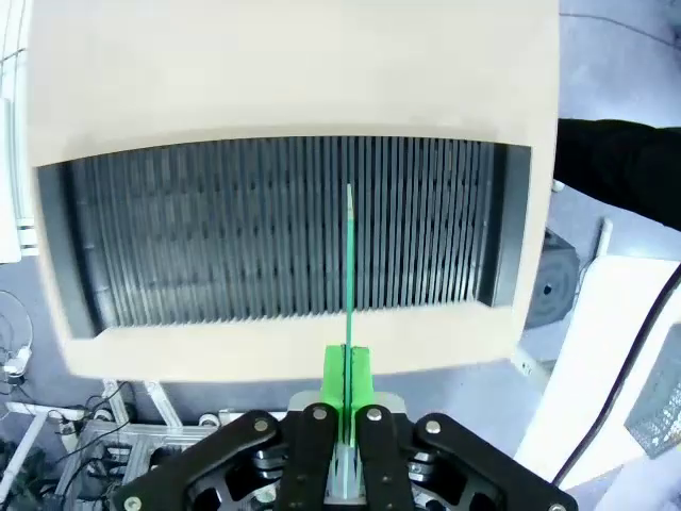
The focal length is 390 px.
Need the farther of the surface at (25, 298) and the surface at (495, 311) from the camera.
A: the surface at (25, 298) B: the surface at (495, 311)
A

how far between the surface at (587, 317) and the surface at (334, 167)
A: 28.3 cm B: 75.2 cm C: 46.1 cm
C

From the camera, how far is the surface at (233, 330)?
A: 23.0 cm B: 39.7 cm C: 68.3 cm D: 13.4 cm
B

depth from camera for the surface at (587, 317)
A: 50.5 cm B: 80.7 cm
A

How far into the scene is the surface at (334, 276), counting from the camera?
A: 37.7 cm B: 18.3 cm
A

